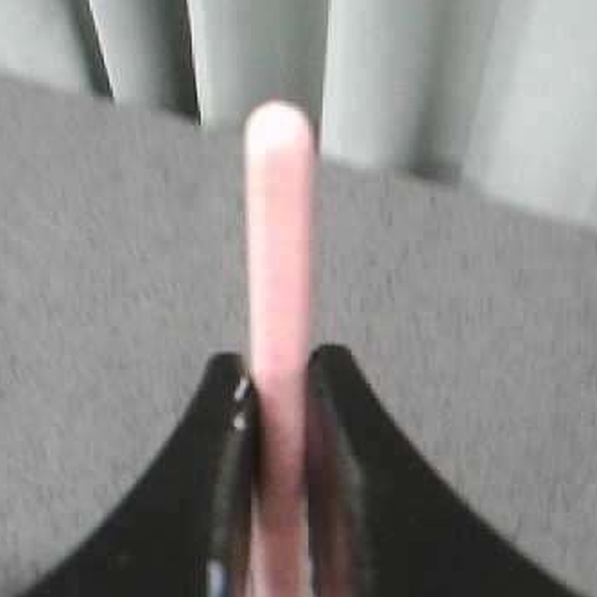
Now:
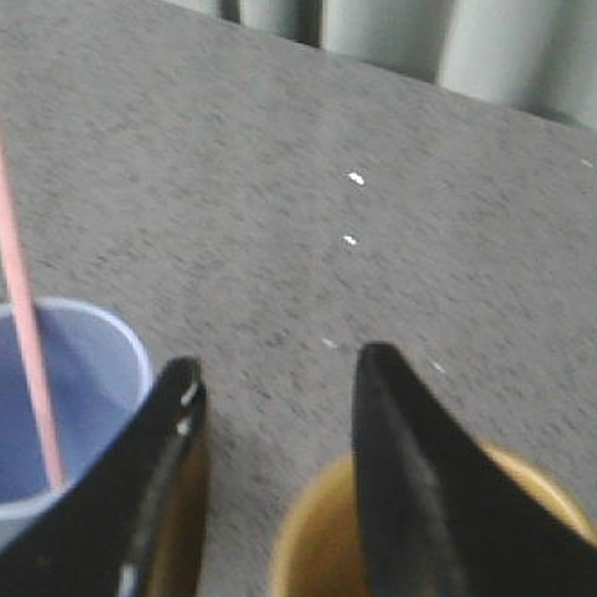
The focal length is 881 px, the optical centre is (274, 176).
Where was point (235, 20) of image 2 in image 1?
[107, 95]
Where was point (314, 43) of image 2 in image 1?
[194, 115]
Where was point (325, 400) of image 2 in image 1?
hidden
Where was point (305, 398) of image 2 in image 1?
hidden
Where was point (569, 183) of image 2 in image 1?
[454, 257]
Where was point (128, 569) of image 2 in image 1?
on the gripper
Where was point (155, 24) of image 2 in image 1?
[21, 109]
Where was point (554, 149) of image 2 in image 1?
[439, 218]
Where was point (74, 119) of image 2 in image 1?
out of view
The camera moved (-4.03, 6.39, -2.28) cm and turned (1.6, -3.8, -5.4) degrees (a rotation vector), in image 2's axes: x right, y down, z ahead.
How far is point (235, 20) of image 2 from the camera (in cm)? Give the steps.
In image 1: (107, 95)
Lens distortion: small
Corrected for the turn = (107, 95) rotated by (-1.6, 3.8, 5.4) degrees = (174, 108)
Disparity in y = 108 - 20 = 88 px
Pixels from centre = 108 - 176 = -68 px
Depth = (focal length * move down - pixels from centre * move ahead) / disparity = (881 * 6.39 - (-68) * (-2.28)) / 88 = (5629.59 - 155.04) / 88 = 5474.55 / 88 = 62.2 cm
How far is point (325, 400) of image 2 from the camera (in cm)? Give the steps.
In image 1: hidden, so can't triangulate
Depth: about 39.6 cm
